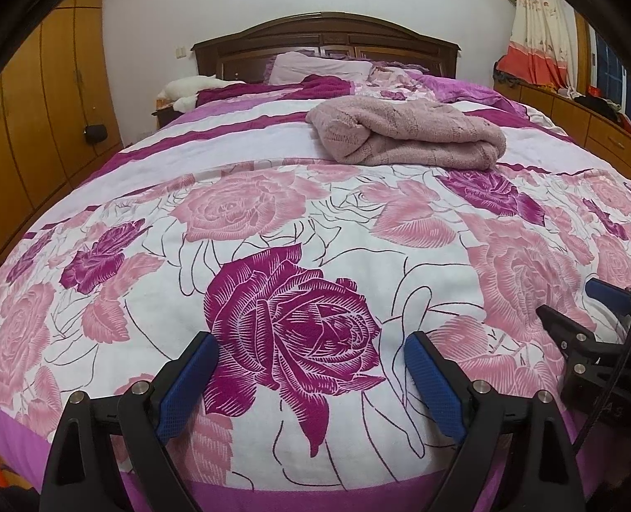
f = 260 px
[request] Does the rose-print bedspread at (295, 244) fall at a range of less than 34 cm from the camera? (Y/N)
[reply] Y.
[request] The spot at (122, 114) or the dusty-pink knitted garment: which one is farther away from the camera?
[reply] spot at (122, 114)
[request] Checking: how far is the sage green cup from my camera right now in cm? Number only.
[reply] Not found.
